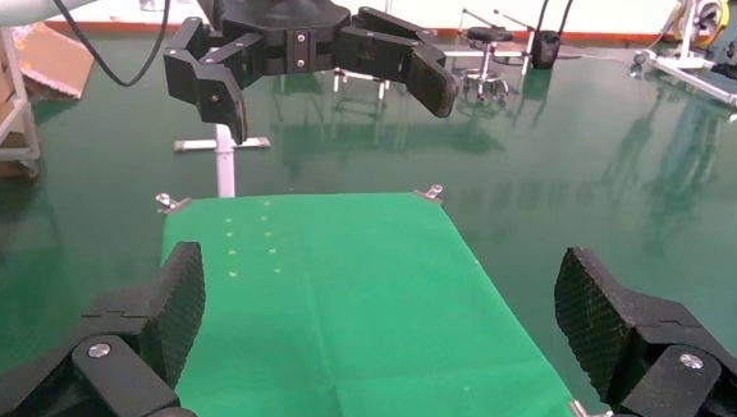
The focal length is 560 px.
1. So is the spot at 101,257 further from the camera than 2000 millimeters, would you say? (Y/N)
N
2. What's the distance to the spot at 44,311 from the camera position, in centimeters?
140.1 centimeters
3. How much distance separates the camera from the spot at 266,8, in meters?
0.357 meters
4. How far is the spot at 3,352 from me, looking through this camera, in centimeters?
127.7 centimeters
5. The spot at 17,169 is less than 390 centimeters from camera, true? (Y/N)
Y
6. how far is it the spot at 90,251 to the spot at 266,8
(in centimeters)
150.2 centimeters
